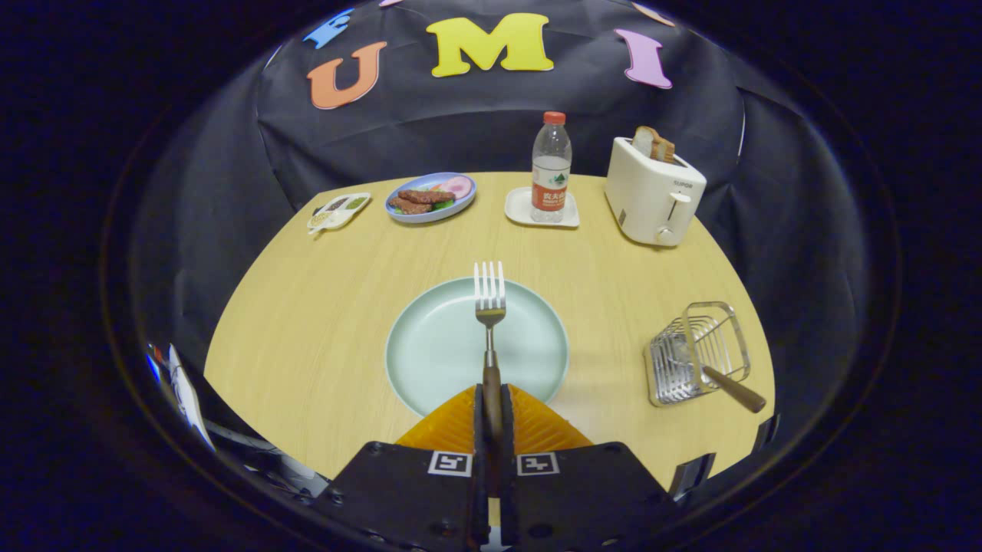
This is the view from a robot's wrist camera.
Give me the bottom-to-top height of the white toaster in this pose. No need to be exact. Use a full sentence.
As it sits, the white toaster is 17 centimetres tall.
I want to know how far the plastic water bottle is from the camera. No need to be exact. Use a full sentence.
The plastic water bottle sits 32 centimetres from the camera.
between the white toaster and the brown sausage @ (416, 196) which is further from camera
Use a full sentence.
Looking at the white toaster and the brown sausage @ (416, 196), the one further back is the brown sausage.
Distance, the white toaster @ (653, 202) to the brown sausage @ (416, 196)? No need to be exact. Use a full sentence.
A straight line from the white toaster @ (653, 202) to the brown sausage @ (416, 196) would be 45 centimetres long.
